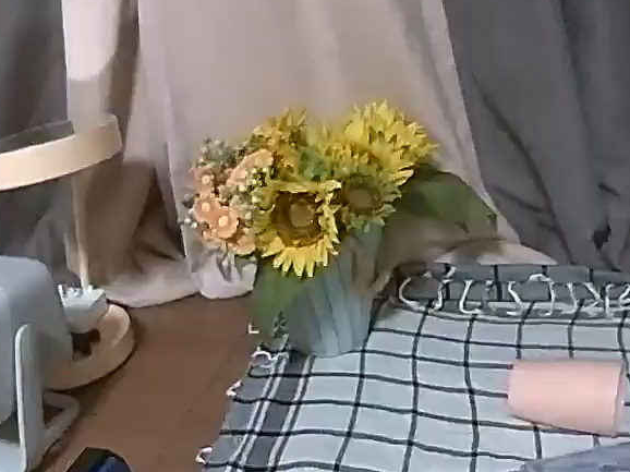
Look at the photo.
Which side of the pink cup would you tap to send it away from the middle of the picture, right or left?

left

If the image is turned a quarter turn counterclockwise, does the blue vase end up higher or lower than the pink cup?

lower

